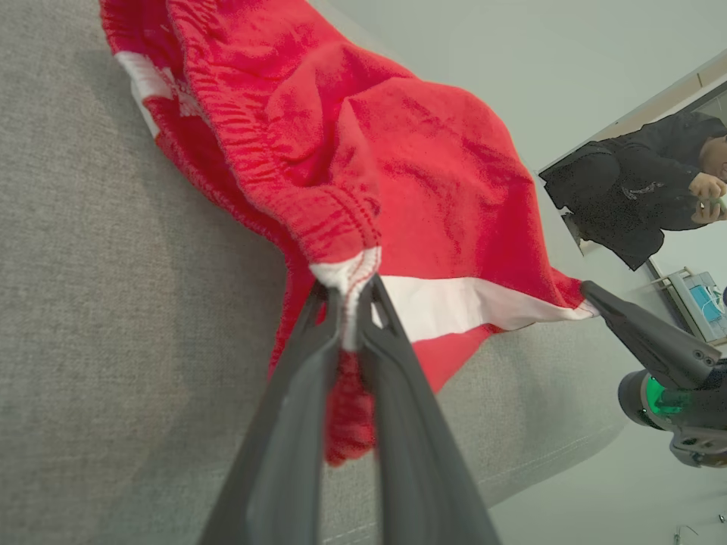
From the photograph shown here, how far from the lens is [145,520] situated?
0.347 ft

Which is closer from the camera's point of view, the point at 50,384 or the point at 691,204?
the point at 50,384

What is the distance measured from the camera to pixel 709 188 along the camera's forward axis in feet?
4.153

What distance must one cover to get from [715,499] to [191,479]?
2940 mm

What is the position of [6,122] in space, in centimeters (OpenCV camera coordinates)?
(-11.5, -4.9, 10.4)

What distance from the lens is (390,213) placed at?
0.194m

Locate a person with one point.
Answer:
(659, 189)

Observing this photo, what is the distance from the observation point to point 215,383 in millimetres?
129

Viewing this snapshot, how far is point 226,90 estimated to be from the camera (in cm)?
13.3

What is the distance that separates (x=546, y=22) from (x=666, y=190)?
0.996m

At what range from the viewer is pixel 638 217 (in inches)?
62.23

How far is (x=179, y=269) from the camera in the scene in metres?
0.131

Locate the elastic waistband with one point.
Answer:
(273, 136)

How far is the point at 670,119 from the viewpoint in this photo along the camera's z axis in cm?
142.2

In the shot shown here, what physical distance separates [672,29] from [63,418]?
1.256 m

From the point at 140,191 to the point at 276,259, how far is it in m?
0.060

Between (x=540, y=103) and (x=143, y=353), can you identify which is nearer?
(x=143, y=353)

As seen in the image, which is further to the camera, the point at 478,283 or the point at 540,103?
the point at 540,103

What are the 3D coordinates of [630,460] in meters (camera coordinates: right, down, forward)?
(1.078, 0.762, 1.557)
